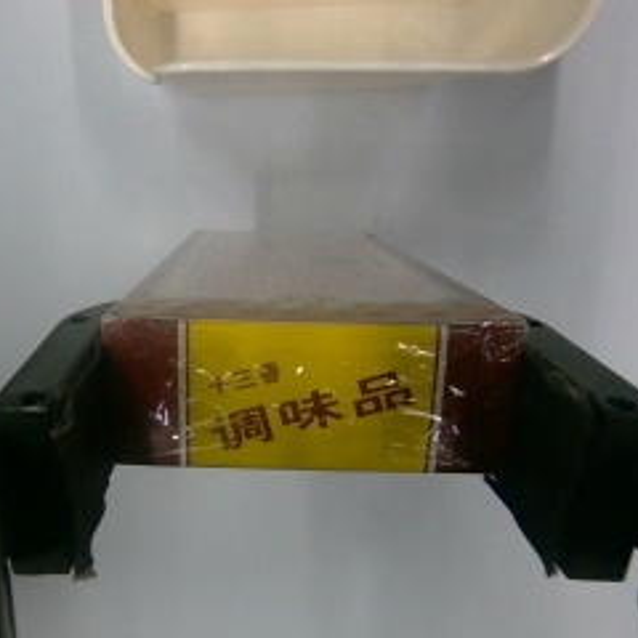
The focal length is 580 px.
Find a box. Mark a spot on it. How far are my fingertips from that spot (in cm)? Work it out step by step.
Where the fingertips would meet: at (284, 352), depth ≈ 11.2 cm
Box: at (307, 354), depth ≈ 7.3 cm
Forward = object depth - fingertip depth = 7.3 - 11.2 = -3.9 cm
Right of the fingertips ≈ 0.0 cm
Down from the fingertips ≈ -0.2 cm
Distance = √(forward² + right² + down²) = √((-3.9)² + 0.0² + (-0.2)²) = 3.9 cm
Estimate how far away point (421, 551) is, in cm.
29.9
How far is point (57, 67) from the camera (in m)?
0.245
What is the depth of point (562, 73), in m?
0.245
